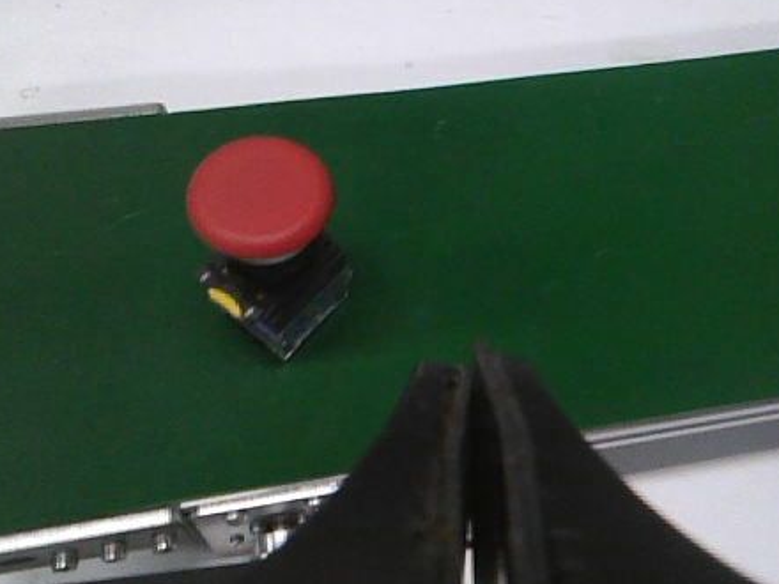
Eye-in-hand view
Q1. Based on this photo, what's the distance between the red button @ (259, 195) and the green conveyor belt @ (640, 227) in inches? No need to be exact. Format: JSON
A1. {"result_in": 6}

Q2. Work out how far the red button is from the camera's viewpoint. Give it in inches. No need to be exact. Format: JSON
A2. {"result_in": 9}

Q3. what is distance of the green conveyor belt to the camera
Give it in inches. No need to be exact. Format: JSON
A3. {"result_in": 13}

